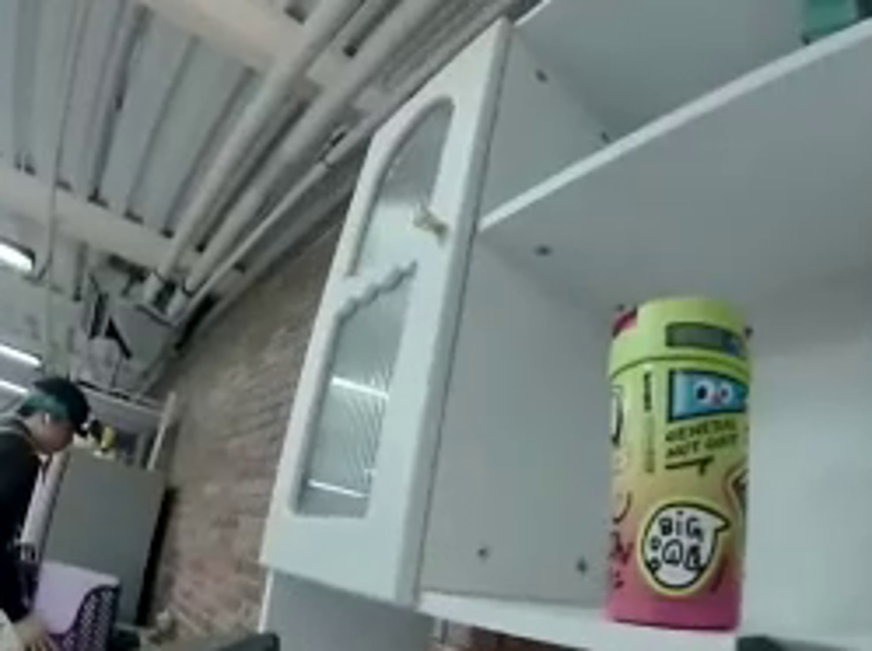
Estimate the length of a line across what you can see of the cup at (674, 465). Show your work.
True size: about 7.1 cm
Edge pixels: (611, 465), (747, 465)
Size in pixels = 747 - 611 = 136 px
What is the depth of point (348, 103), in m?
1.476
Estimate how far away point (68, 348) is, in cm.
400.5
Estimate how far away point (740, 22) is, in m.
0.502
